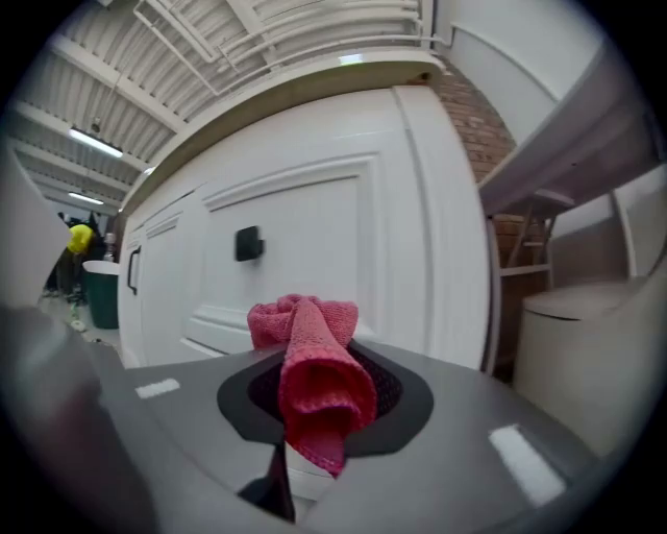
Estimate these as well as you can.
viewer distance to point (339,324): 95 mm
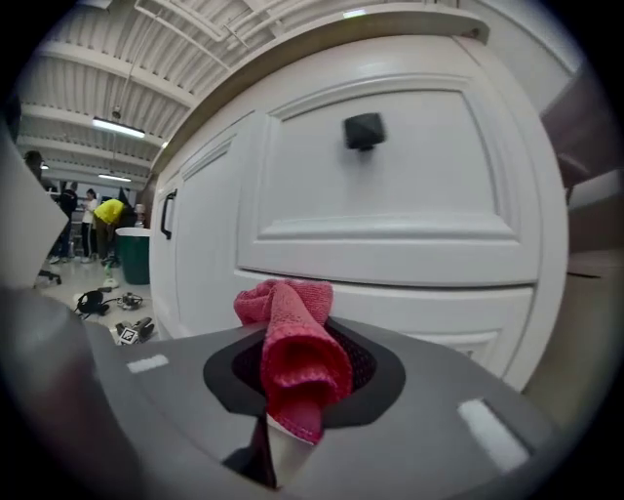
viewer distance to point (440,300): 82 mm
